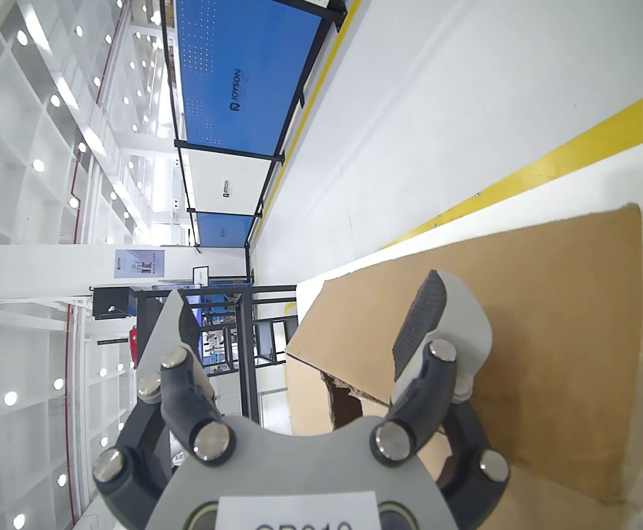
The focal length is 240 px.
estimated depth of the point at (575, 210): 16.6 cm
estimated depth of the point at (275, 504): 5.0 cm
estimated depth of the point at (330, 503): 5.0 cm
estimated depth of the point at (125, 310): 252.7 cm
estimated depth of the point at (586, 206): 16.0 cm
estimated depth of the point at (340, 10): 160.9 cm
